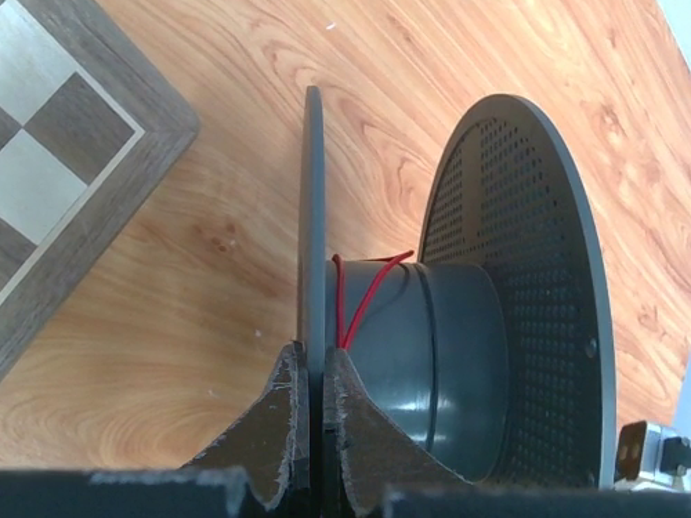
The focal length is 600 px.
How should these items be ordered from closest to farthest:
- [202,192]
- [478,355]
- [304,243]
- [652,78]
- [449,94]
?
1. [304,243]
2. [478,355]
3. [202,192]
4. [449,94]
5. [652,78]

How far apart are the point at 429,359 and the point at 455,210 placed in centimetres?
6.8

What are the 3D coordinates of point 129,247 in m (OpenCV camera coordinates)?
(-0.098, -0.005, 0.266)

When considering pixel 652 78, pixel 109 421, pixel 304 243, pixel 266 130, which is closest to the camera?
pixel 304 243

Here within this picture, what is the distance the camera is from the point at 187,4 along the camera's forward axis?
0.915ft

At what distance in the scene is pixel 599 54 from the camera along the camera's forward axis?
55.1cm

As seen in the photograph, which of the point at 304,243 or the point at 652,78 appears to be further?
the point at 652,78

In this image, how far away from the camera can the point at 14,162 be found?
8.25 inches

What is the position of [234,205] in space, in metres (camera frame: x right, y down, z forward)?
(-0.056, -0.027, 0.302)

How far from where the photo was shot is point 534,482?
153mm

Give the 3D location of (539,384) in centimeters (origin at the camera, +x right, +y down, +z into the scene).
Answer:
(5.1, 3.3, 15.7)

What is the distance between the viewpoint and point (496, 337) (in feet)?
0.591

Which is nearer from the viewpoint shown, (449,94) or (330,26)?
(330,26)

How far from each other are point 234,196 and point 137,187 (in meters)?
0.067

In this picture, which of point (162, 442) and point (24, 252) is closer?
point (24, 252)

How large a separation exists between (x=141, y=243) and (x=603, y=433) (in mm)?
210

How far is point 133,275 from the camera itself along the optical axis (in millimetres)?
268

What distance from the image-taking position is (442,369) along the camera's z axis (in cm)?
17.8

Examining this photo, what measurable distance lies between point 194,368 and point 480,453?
0.163m

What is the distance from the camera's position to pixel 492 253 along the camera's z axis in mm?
193

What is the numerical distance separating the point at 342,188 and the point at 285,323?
0.281 feet

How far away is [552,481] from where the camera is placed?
145mm

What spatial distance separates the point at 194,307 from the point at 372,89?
170mm
